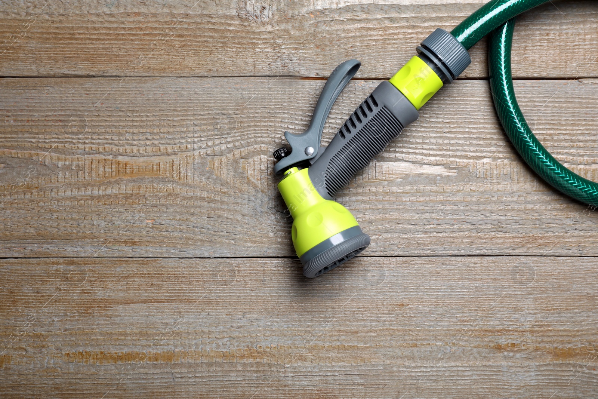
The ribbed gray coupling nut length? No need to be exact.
3 cm.
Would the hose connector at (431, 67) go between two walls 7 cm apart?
Yes.
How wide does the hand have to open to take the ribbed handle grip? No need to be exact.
3 cm.
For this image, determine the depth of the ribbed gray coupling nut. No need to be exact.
35 cm.
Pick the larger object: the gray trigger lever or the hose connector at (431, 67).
The gray trigger lever.
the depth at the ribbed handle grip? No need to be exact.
36 cm.
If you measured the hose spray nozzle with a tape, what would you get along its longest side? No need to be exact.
19 cm.
